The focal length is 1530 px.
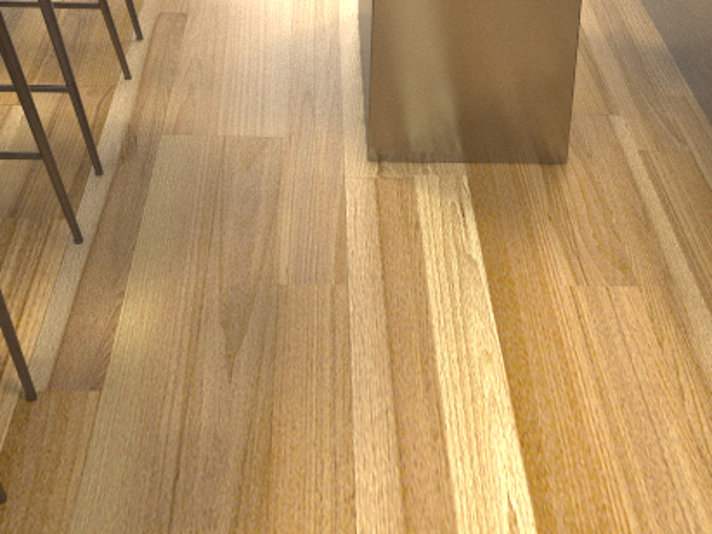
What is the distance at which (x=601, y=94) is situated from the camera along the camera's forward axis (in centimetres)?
267

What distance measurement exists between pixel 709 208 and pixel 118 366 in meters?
0.93

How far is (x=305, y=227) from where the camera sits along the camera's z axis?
2.20 m

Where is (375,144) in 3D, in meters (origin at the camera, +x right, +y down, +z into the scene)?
(0.03, -0.19, 2.38)

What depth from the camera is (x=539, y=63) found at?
2.32 m

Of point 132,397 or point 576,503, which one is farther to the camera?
point 132,397

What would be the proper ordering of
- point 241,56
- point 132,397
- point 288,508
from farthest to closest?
point 241,56
point 132,397
point 288,508

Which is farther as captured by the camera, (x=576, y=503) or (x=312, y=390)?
(x=312, y=390)

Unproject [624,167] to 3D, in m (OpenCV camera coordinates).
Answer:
(0.42, -0.16, 2.40)

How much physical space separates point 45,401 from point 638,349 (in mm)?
720

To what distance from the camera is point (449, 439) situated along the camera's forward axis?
5.77ft

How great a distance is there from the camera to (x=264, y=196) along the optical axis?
7.50 feet

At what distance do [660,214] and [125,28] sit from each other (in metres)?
1.14

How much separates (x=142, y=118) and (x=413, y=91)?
0.47 metres

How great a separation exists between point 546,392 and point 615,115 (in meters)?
0.87

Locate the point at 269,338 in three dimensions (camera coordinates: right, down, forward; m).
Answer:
(-0.11, 0.09, 1.94)

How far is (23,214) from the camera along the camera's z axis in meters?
2.22

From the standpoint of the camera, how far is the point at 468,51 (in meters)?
2.31

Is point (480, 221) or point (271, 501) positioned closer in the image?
point (271, 501)

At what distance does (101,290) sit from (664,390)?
0.74 metres

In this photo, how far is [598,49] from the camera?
2.86 meters

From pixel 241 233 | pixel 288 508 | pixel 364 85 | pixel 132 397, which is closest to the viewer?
pixel 288 508

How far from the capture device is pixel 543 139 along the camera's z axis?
93.9 inches
